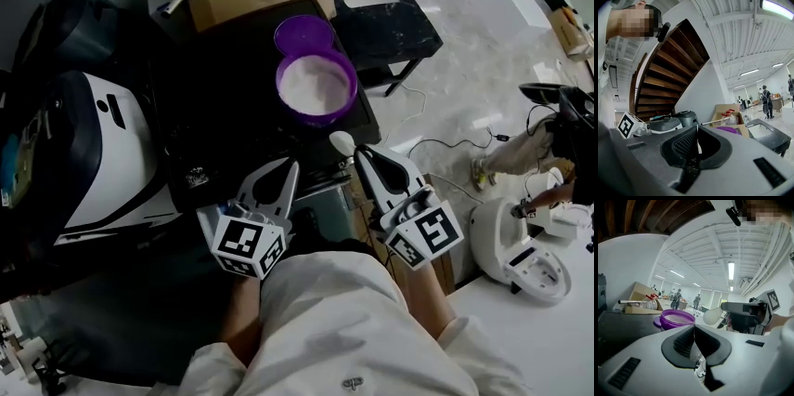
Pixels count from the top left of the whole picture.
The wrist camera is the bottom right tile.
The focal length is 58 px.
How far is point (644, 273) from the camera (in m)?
0.993
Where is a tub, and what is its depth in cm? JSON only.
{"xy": [677, 318], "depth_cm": 31.9}
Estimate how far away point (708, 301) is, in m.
4.411
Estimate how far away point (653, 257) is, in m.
1.018
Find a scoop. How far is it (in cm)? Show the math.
Position in the image: (712, 314)
Endpoints: (704, 321), (722, 309)
Size in pixels = √((722 - 704)² + (321 - 309)²) = 22 px
True size ≈ 6.6 cm
Depth = focal length × true size / size in pixels = 58 × 6.6 / 22 = 17.4 cm
